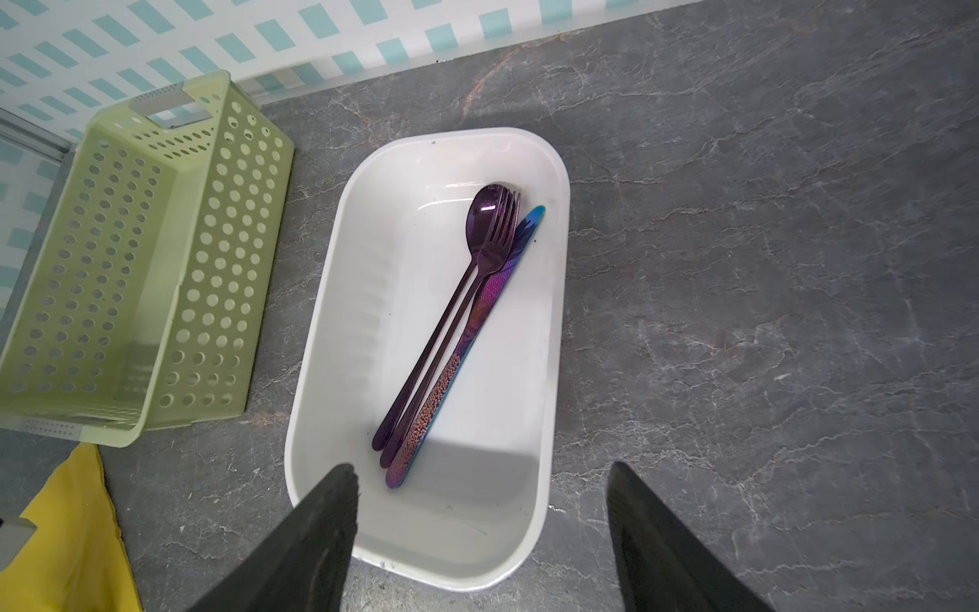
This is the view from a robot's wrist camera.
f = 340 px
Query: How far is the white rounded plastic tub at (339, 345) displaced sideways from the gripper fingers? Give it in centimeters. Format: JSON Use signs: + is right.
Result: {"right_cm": -9.7}
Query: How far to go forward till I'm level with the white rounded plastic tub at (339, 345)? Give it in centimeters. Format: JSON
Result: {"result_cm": 14.0}
